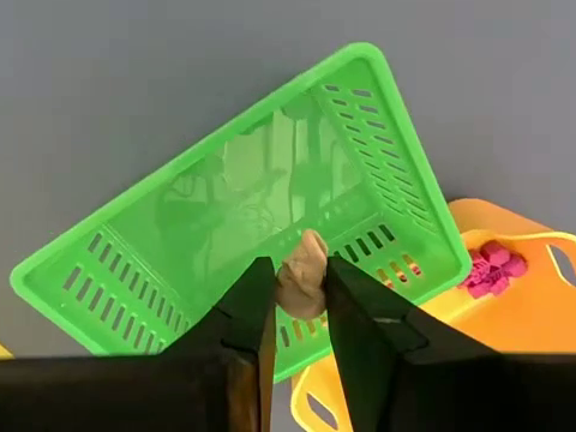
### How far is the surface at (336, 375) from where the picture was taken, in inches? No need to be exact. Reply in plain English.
The surface at (336, 375) is at a depth of 10 inches.

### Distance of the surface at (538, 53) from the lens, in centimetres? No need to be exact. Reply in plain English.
The camera is separated from the surface at (538, 53) by 19 centimetres.

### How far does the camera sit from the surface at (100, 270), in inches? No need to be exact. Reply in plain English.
Measured from the camera, the surface at (100, 270) is 7 inches away.

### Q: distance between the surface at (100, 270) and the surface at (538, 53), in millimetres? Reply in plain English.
The direct distance between the surface at (100, 270) and the surface at (538, 53) works out to 230 millimetres.

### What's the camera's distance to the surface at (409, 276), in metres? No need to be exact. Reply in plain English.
In camera coordinates, the surface at (409, 276) has a depth of 0.18 metres.

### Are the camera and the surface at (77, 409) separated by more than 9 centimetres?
No.

